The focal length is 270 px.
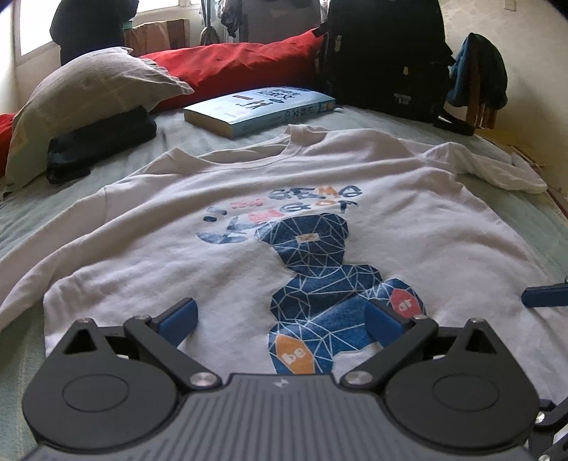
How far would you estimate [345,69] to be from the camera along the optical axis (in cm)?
52.1

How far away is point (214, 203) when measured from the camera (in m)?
0.23

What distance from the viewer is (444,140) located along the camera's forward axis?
43.3cm

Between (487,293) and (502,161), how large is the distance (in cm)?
45.7

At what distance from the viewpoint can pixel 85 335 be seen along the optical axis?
0.248 feet

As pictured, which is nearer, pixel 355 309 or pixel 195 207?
pixel 355 309

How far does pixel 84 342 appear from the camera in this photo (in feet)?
0.24

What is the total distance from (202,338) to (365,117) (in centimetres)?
49.9

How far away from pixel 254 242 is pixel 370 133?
0.21 metres

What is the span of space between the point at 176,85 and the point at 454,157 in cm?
49.6

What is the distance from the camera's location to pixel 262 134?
385 millimetres

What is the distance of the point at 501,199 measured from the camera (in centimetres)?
26.8

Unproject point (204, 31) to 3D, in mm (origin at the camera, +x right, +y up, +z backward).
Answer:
(-529, 1442, -1355)

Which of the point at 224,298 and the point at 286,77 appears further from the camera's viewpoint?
the point at 286,77

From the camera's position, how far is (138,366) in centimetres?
6.0

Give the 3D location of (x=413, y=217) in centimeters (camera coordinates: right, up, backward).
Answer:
(11.9, 1.9, -21.6)

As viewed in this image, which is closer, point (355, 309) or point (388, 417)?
point (388, 417)
